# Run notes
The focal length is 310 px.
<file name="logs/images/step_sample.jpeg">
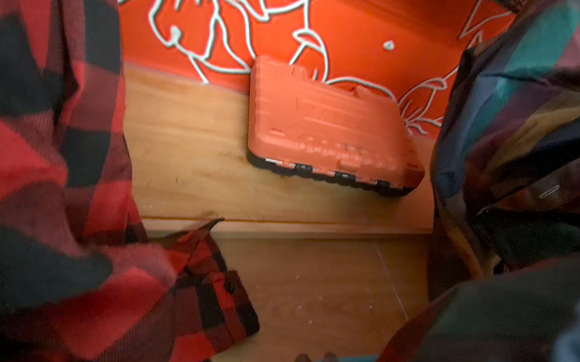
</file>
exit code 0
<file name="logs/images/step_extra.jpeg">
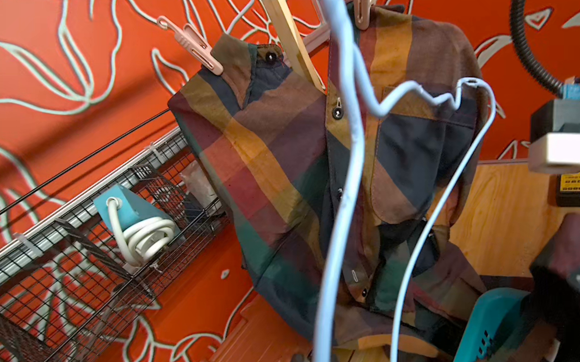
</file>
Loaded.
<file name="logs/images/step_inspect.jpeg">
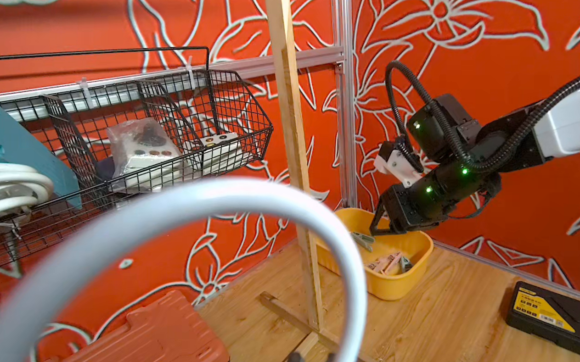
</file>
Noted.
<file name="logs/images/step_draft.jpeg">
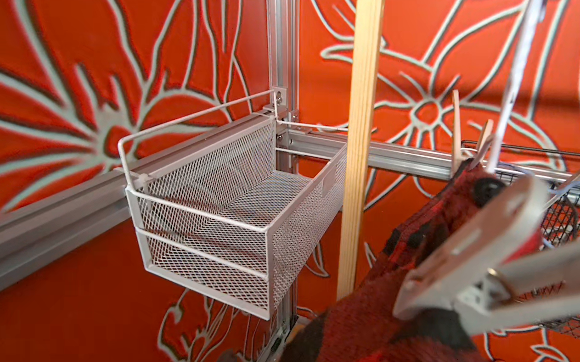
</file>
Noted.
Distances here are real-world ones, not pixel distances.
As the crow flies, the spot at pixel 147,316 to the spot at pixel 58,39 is 26.3 centimetres.
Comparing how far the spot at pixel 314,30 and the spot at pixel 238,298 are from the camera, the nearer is the spot at pixel 238,298.
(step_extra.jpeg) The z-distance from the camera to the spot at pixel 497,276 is 46.7 centimetres.
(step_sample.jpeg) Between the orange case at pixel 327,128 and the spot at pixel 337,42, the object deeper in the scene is the spot at pixel 337,42.
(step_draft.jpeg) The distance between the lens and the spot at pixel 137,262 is 32.9 centimetres.
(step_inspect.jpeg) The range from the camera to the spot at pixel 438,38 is 61.7 centimetres.
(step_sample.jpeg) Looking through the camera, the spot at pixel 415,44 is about 52.5 centimetres away.
